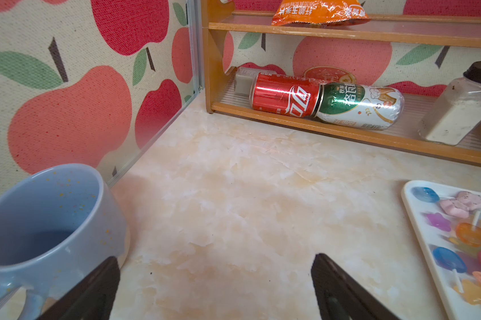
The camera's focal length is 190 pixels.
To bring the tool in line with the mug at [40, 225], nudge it left.
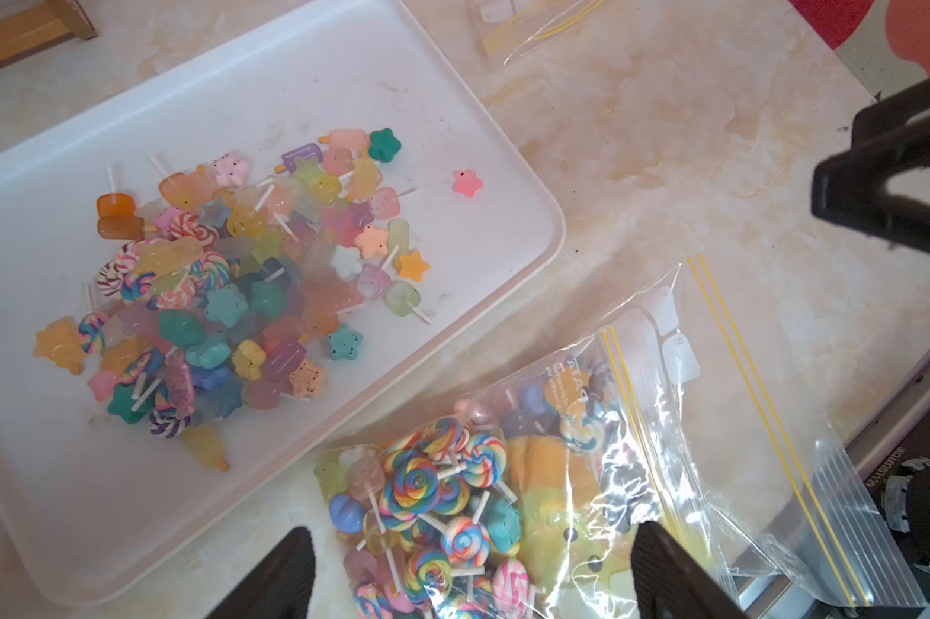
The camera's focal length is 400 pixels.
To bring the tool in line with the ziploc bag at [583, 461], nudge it right.
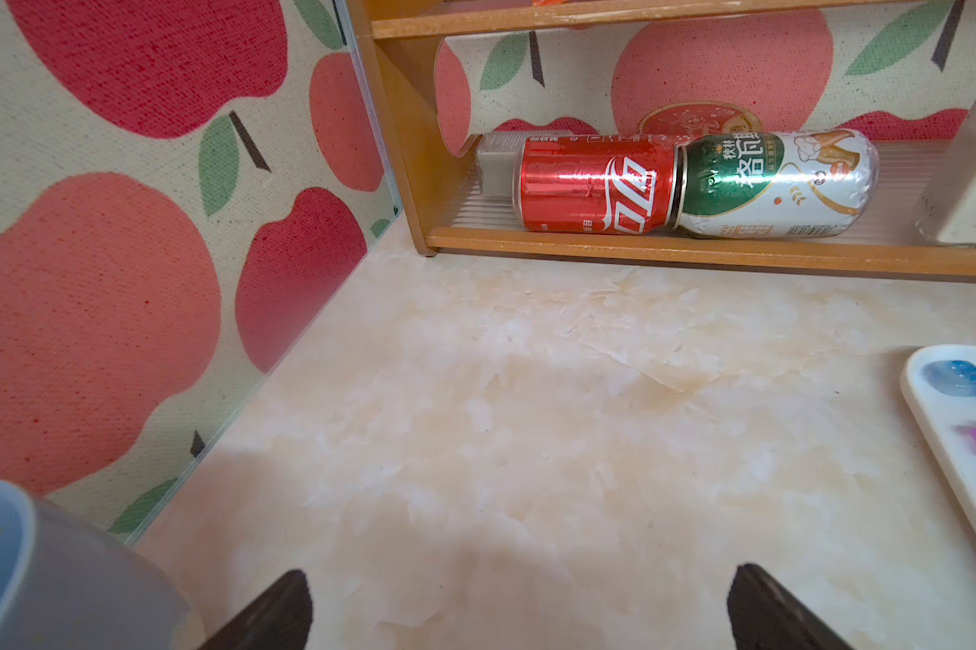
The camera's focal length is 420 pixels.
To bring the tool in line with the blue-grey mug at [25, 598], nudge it left.
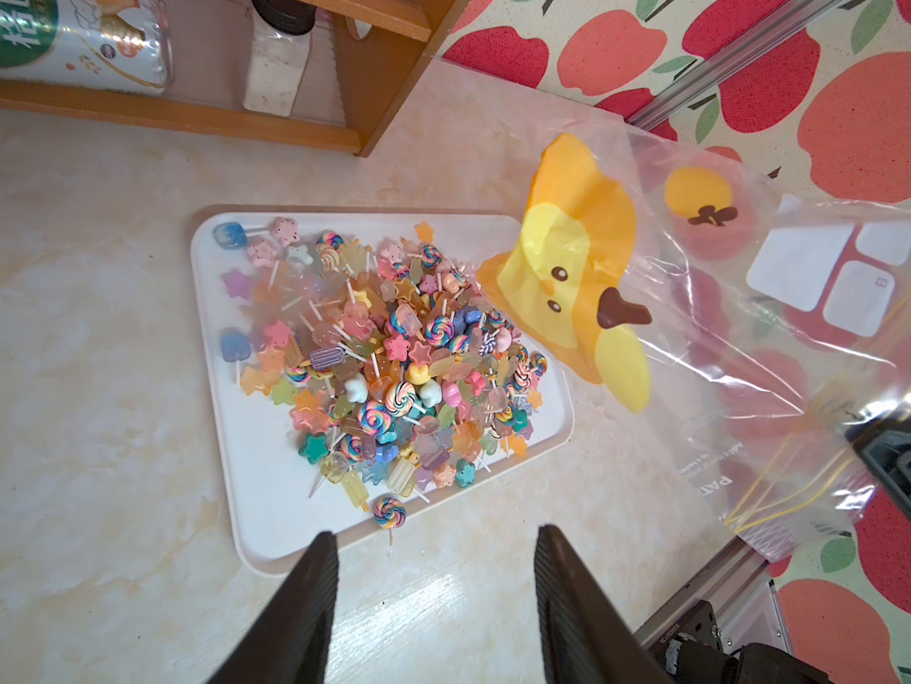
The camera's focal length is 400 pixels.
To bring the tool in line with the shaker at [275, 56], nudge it left.
